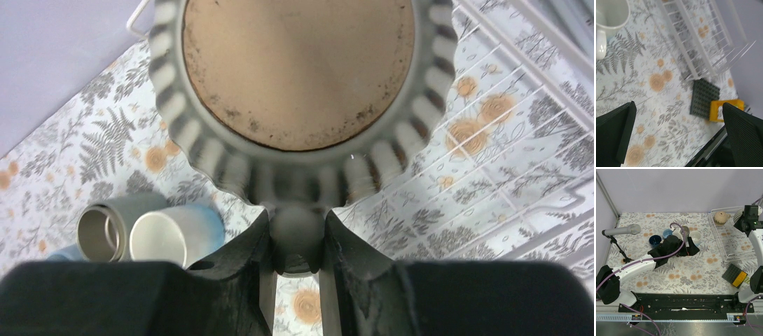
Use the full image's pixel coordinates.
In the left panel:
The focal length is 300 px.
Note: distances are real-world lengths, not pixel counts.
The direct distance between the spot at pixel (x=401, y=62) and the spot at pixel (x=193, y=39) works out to six centimetres.
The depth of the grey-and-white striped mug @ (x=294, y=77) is nine centimetres.
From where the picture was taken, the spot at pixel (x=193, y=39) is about nine centimetres away.
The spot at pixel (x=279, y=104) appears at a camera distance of nine centimetres.
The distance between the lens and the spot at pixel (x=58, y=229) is fifty-five centimetres.
